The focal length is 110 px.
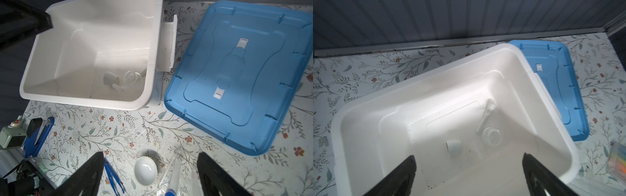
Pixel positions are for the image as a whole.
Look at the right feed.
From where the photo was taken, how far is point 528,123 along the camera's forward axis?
240 mm

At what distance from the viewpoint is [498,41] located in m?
0.421

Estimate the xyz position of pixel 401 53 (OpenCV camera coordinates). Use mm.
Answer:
(-234, -144, 377)

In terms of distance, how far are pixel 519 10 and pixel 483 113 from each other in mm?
340

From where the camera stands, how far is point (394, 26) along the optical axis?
0.347 meters

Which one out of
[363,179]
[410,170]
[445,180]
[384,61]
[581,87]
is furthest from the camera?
[581,87]

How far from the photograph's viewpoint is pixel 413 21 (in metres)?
0.341

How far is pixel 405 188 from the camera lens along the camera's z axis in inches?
3.17

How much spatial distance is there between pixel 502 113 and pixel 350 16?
49.9 centimetres

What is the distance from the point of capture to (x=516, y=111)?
0.267 metres

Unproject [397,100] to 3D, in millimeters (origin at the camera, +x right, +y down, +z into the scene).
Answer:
(-133, 4, 202)

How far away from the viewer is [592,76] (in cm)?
41.3

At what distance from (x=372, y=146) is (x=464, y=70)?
20.8 centimetres

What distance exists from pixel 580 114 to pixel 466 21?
1.582 ft

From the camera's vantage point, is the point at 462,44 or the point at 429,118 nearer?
the point at 429,118

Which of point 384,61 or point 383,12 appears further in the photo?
point 384,61

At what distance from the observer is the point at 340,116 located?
16.0cm

